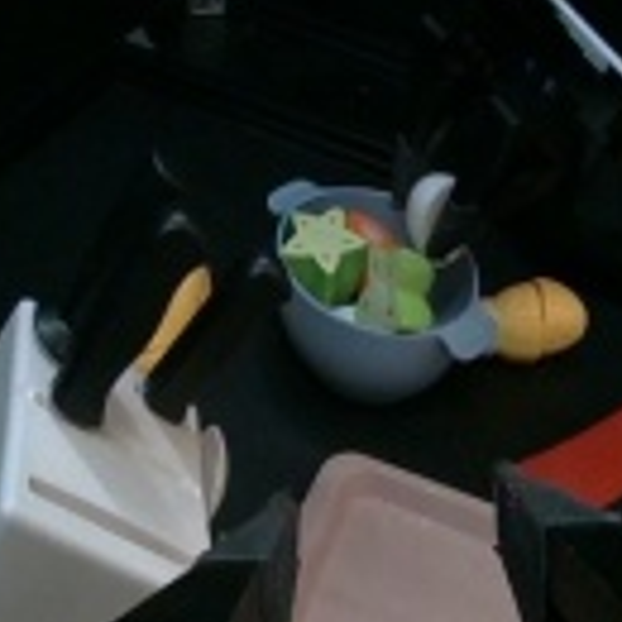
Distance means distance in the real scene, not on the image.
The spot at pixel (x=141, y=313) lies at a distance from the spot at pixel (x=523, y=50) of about 241 millimetres.
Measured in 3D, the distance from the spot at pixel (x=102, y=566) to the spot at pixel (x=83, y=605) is 12 millimetres.
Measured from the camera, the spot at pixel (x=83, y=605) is 211 millimetres away.
